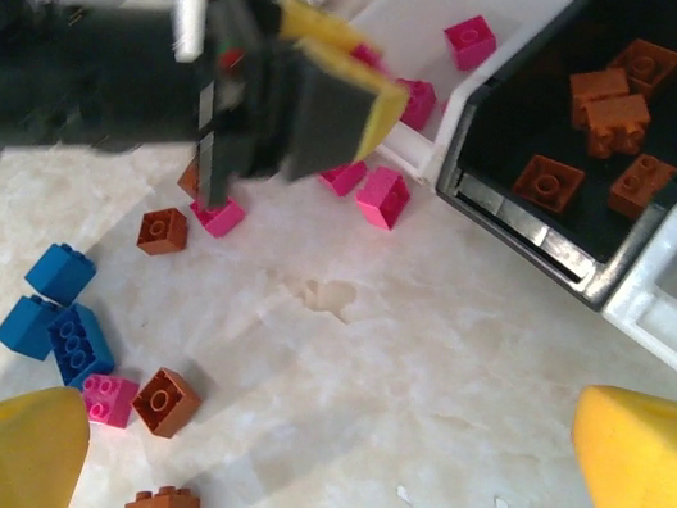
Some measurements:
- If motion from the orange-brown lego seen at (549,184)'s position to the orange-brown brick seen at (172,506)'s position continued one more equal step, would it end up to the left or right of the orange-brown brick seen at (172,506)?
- Left
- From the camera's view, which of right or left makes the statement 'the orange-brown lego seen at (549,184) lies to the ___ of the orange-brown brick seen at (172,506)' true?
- Right
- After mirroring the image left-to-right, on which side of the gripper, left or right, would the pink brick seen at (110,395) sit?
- Right
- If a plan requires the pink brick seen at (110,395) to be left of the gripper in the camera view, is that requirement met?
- Yes
